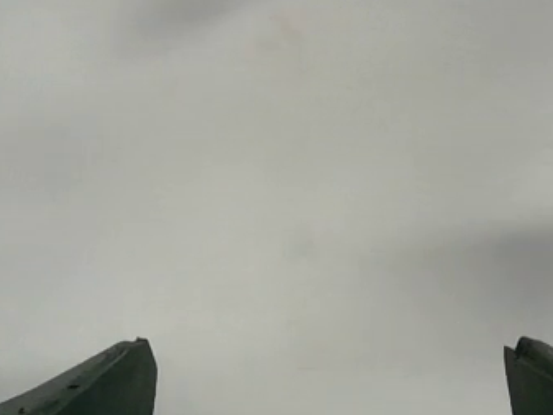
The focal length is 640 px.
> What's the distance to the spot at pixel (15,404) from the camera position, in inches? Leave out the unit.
4.1
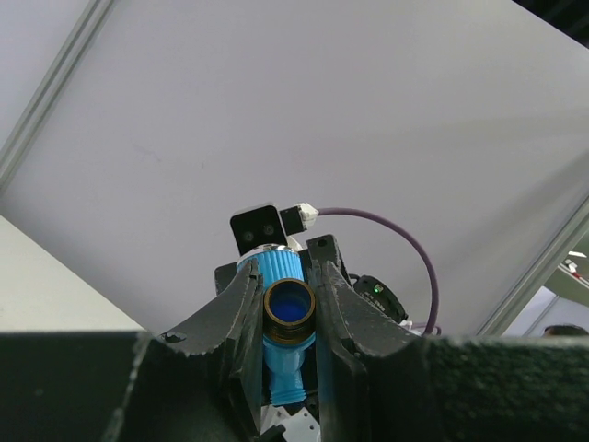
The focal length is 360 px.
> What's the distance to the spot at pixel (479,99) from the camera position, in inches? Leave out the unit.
25.8
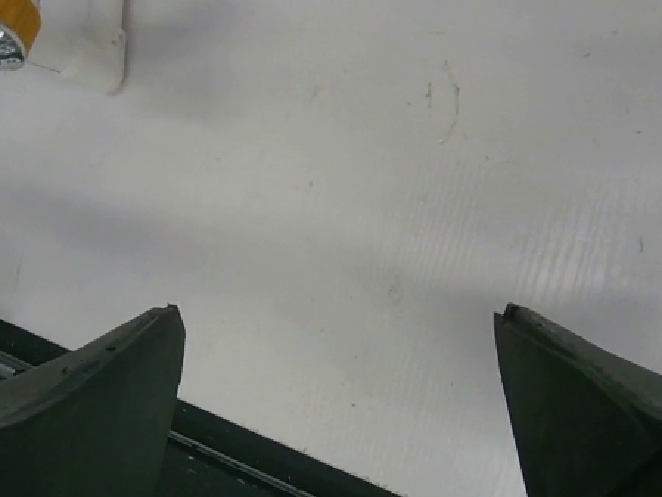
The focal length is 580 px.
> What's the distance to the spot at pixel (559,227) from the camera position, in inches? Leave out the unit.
11.5
